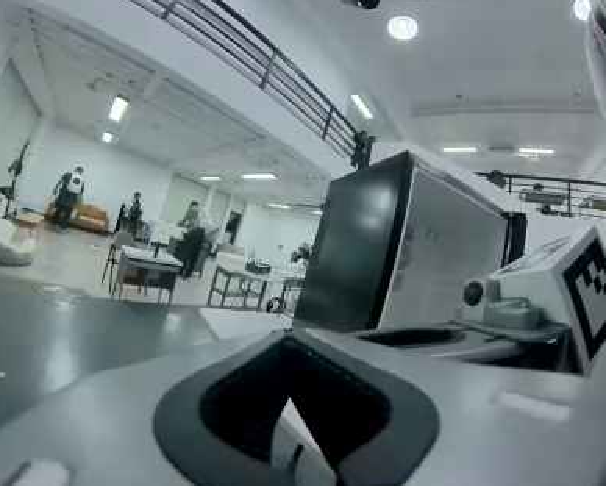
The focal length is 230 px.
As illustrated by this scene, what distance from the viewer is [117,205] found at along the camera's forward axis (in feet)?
17.331

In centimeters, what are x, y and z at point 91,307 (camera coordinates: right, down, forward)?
(-188.4, 64.2, 164.8)

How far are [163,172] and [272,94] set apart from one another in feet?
14.238

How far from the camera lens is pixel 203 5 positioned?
188.3 cm

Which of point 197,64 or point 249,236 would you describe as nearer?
point 197,64

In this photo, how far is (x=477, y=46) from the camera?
3.331m

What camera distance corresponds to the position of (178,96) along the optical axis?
264.6 centimetres

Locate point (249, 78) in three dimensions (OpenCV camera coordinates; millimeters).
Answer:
(-722, -2245, 2698)

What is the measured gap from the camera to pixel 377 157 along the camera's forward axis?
5.094 metres

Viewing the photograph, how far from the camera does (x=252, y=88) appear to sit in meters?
2.564

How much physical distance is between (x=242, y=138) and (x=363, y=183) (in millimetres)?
3832

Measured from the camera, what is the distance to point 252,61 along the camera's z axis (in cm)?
267.0

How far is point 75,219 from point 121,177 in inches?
71.62

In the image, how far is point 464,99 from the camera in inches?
195.05

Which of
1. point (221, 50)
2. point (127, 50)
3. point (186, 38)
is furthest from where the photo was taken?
point (221, 50)

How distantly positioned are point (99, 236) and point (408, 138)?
9.918 metres

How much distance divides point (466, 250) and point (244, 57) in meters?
3.470

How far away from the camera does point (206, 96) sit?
2246mm

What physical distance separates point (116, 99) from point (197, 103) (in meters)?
1.194

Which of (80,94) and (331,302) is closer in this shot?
(331,302)

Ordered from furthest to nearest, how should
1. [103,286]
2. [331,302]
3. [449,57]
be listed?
[449,57]
[103,286]
[331,302]

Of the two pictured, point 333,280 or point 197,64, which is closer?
point 333,280

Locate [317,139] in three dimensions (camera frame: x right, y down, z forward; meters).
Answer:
(0.267, -1.737, 3.719)
